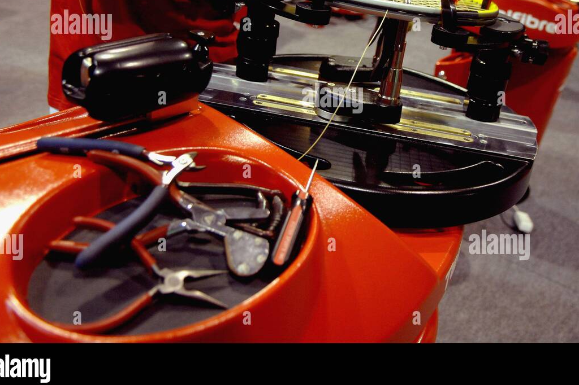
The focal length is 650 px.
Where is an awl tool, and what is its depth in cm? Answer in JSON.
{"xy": [293, 222], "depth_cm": 68.6}
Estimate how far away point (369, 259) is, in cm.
76.3
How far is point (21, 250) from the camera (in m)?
0.641
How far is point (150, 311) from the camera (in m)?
0.623
